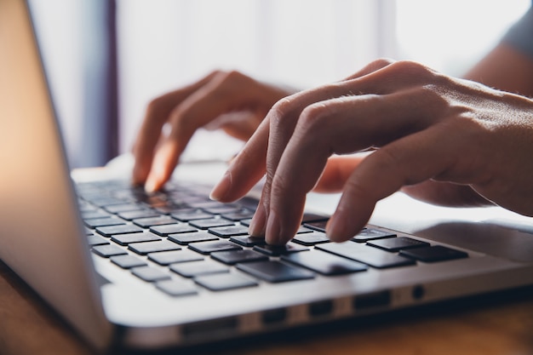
Input: The laptop keyboard located at (223, 242) to the black keyboard key located at (366, 254), how far? Give it in mm.
Output: It's about 66 mm.
